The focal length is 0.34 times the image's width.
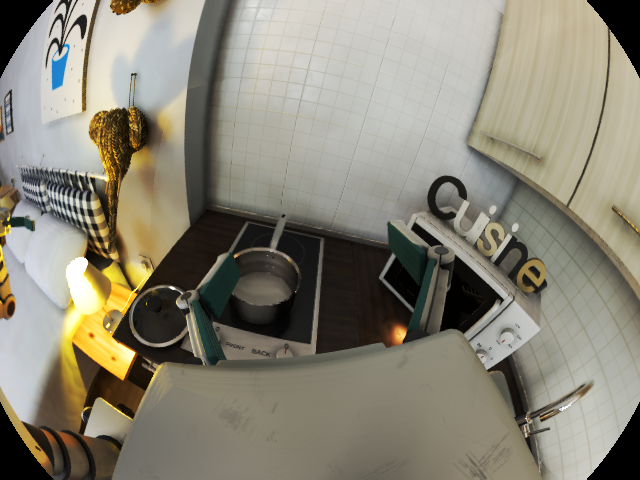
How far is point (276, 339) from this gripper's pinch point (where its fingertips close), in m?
0.36

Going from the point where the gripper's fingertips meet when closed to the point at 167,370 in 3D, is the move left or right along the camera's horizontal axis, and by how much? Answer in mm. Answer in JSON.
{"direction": "left", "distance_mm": 40}

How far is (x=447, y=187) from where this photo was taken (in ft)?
2.22

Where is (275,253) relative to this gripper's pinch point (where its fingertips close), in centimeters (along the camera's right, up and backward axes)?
(-10.6, -2.4, -37.2)

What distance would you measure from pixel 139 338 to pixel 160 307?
0.10 meters

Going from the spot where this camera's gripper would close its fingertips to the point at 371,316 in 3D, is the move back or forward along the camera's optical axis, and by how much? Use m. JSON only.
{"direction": "forward", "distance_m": 0.390}

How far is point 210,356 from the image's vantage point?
0.07 meters

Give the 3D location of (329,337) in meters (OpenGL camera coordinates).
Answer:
(0.023, -0.235, -0.486)

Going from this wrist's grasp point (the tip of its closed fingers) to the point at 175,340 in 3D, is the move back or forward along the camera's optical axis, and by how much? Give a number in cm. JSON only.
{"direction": "forward", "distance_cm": 18.8}

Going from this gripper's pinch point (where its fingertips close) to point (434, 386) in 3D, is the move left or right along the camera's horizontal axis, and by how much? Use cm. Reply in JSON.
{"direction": "right", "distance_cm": 3.2}

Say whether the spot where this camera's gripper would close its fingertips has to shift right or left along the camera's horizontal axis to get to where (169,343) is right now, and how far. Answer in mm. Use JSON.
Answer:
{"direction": "left", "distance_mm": 316}

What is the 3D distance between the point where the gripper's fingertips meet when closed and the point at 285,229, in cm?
63.1

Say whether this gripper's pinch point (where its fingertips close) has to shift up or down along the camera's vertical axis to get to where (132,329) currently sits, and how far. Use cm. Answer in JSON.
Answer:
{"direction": "down", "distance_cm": 19.4}

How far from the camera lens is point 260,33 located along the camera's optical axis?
413mm

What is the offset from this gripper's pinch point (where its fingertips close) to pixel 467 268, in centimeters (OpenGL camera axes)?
(35.5, -5.7, -25.2)

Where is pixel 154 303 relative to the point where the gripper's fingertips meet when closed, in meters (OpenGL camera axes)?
(-0.357, -0.130, -0.192)

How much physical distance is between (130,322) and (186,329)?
15.4 cm

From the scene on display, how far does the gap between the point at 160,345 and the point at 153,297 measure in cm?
10.9

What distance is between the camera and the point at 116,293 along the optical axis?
0.69 metres

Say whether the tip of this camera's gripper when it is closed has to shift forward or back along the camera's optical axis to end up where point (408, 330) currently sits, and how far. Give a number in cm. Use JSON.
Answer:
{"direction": "back", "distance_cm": 10.0}
